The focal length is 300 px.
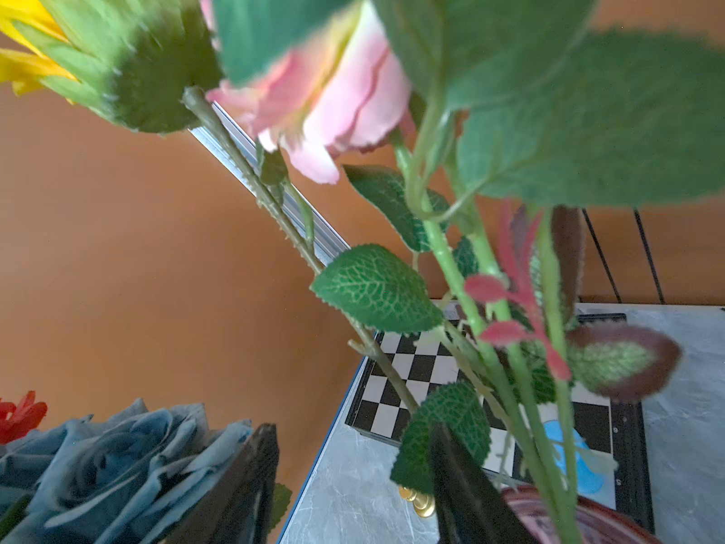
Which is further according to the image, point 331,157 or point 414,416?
point 414,416

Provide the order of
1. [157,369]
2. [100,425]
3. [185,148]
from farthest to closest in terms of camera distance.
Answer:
[185,148]
[157,369]
[100,425]

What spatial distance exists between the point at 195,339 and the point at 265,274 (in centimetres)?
13.6

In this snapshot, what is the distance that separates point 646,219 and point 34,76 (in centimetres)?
40.3

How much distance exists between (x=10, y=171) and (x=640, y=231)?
0.649 m

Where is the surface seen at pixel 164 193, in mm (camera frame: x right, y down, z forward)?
(-278, -103, 416)

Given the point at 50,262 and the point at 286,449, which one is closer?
the point at 50,262

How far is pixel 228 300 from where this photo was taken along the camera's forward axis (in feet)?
1.520

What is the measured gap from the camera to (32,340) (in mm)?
327

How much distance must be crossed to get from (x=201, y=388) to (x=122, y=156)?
1.023 feet

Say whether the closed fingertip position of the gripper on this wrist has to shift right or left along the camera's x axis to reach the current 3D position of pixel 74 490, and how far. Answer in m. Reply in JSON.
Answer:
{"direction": "left", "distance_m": 0.098}

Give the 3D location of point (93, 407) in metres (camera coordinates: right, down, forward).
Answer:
(-0.324, 0.152, 0.358)

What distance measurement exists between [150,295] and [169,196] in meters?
0.131

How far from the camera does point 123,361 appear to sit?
37.8cm

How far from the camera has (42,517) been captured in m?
0.097

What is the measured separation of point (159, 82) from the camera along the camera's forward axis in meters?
0.102

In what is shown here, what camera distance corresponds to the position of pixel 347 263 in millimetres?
85

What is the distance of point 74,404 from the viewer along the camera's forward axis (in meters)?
0.348

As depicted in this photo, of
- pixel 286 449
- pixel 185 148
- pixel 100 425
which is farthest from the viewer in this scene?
pixel 286 449

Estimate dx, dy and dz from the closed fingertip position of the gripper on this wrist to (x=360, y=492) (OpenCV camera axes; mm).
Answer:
(-1, 221, 310)

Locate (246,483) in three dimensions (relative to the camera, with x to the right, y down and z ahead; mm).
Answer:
(-27, 46, 71)

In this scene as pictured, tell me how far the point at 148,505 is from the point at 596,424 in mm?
316

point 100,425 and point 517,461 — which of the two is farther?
point 517,461

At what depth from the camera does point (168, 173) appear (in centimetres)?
41.9

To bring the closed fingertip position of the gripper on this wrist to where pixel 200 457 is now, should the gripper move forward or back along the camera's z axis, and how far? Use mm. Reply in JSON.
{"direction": "forward", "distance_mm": 18}

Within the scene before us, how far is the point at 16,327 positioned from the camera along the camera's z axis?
0.319 m

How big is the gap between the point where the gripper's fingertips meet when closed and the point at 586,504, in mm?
85
